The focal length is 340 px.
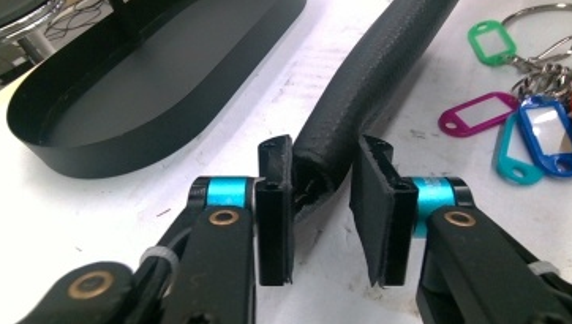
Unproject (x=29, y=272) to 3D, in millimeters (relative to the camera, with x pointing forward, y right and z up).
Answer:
(186, -138, -60)

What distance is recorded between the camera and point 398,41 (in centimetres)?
15.9

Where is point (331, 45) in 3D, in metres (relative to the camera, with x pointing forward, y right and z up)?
(0.273, 0.036, 0.093)

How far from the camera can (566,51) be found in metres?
0.22

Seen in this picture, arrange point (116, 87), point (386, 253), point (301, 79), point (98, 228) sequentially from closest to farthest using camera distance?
point (386, 253)
point (98, 228)
point (301, 79)
point (116, 87)

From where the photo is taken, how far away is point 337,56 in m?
0.26

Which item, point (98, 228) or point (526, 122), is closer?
point (526, 122)

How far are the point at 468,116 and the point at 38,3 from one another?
1.06 m

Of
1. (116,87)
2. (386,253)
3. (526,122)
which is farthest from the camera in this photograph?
(116,87)

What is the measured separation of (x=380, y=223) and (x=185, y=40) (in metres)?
0.30

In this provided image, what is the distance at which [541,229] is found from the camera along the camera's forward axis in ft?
0.49

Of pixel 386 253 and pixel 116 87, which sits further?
pixel 116 87

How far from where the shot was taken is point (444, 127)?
0.20m

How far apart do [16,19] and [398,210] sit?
1.07 meters

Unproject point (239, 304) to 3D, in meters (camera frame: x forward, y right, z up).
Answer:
(0.051, -0.007, -0.021)

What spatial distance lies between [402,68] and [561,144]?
91 mm

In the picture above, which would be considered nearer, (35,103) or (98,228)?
(98,228)

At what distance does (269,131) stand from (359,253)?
0.10 m

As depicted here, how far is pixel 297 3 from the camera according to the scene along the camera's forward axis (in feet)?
1.00

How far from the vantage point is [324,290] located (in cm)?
15.1

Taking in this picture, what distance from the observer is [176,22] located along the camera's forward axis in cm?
35.0

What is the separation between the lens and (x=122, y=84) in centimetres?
29.3

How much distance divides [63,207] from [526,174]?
10.25 inches
